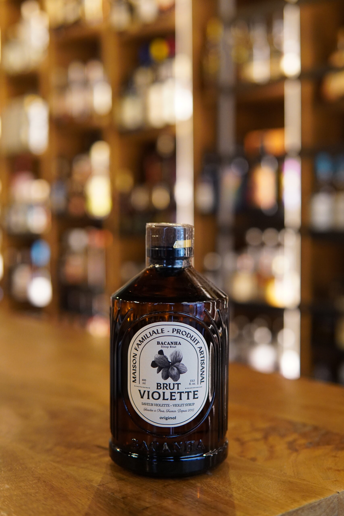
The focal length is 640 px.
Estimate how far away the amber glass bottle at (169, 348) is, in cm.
42.8
